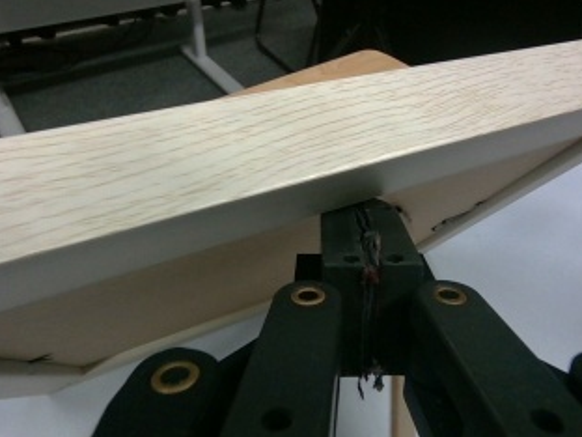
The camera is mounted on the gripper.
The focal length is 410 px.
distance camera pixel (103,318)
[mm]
158 mm
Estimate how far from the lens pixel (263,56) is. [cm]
180.6 cm
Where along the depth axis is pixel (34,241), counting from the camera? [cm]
7.7 cm
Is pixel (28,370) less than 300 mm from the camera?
Yes
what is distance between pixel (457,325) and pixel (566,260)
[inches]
11.6 in
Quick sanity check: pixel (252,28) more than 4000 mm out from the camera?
No
